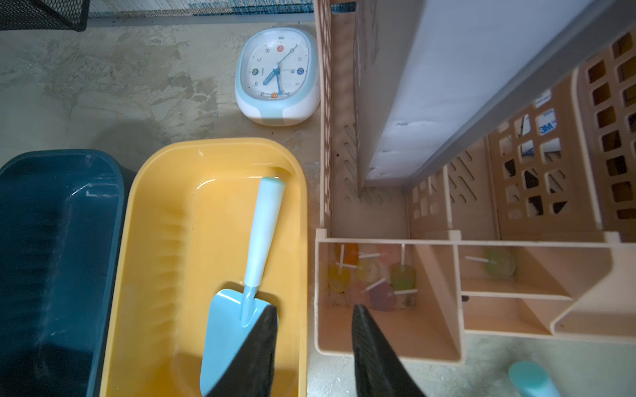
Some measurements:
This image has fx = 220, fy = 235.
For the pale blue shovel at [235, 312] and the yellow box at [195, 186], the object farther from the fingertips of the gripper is the yellow box.
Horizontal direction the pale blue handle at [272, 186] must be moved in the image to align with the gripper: right.
